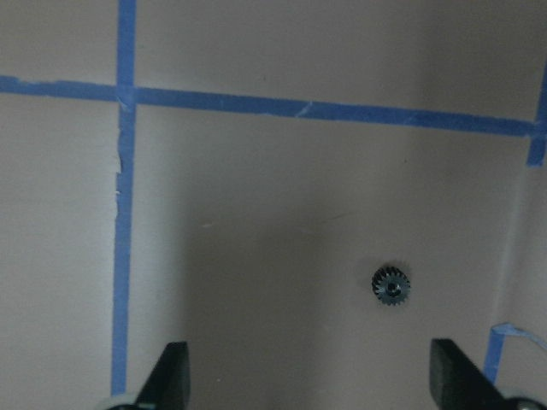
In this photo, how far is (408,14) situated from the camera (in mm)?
220

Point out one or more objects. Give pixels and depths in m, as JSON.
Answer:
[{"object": "small dark toothed bearing gear", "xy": [391, 284], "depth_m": 0.244}]

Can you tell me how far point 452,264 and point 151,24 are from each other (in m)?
0.227

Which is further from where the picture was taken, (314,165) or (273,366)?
(273,366)

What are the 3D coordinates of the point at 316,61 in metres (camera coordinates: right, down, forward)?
(0.023, -0.082, 0.225)

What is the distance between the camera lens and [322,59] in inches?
8.83

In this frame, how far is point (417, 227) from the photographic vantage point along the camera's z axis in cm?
24.2

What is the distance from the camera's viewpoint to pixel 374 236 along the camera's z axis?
243 millimetres

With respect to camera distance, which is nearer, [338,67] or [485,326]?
[338,67]

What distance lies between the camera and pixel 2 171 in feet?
0.777

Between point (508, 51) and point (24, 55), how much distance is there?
27.4 cm

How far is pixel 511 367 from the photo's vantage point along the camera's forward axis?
10.17 inches

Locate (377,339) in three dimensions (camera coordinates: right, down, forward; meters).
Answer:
(0.065, 0.086, 0.255)

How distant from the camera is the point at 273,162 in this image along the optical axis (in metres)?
0.235

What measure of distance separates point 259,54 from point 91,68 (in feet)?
0.315

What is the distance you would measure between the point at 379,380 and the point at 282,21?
0.230 meters

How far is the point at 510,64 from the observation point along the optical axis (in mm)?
224
